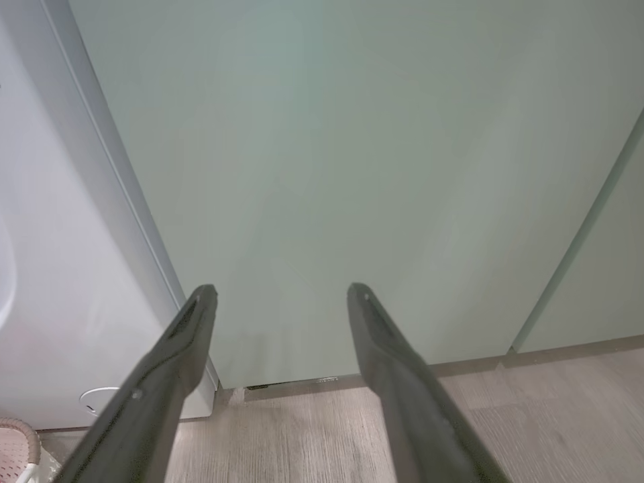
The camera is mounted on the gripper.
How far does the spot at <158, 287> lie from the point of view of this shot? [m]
Approximately 0.314m.

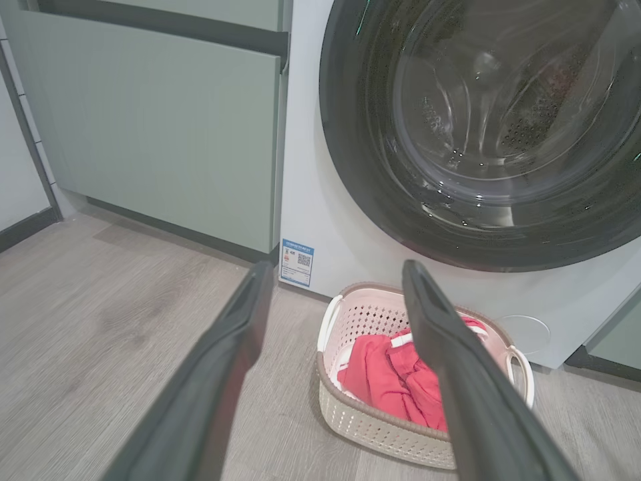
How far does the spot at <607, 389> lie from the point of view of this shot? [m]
Approximately 0.624m.

